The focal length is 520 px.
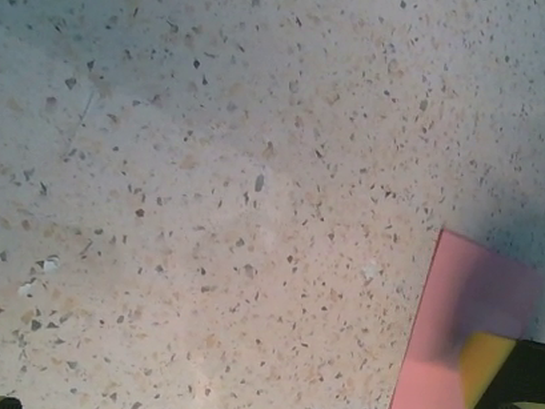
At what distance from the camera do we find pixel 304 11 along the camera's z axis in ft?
0.56

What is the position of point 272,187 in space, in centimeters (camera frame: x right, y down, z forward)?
(0.0, -0.5, 17.1)

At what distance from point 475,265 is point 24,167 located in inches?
7.94

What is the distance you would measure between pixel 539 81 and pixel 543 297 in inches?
4.62

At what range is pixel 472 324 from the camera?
0.25m

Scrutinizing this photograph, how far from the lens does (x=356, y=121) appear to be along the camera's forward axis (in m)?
0.19

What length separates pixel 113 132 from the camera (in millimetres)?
138

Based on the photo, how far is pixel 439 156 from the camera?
0.22m

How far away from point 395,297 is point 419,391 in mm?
51

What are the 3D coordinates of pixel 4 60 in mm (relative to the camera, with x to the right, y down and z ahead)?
(-63, -34, 120)

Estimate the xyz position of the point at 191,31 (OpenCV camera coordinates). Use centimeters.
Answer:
(-2.3, -4.9, 14.9)

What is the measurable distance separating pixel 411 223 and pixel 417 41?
2.80 inches

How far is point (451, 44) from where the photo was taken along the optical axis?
0.719 ft

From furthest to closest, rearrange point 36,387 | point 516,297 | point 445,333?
point 516,297, point 445,333, point 36,387

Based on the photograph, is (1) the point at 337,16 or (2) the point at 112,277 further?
(1) the point at 337,16

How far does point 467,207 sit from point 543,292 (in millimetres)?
94

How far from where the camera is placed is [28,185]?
0.13 meters

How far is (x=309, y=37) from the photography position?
0.571 feet

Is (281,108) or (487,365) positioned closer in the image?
(281,108)

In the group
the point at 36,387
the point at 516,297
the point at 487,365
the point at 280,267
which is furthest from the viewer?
the point at 516,297

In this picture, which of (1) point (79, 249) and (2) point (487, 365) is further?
(2) point (487, 365)

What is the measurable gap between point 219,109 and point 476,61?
0.13m

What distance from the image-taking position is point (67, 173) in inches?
5.16
